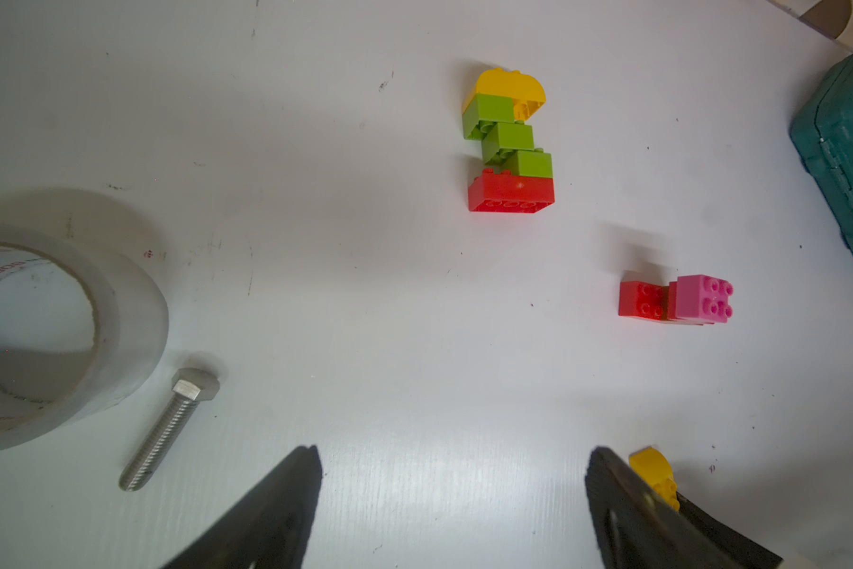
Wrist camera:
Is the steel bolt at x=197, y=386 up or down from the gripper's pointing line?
Down
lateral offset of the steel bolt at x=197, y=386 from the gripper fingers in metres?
Left: 0.147 meters
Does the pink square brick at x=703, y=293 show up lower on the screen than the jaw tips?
No
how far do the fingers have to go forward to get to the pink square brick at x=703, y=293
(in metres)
0.175 meters
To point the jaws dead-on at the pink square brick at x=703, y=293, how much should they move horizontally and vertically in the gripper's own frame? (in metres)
Right: 0.212 meters, down: 0.041 meters
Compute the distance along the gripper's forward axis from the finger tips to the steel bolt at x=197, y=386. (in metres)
0.075 meters
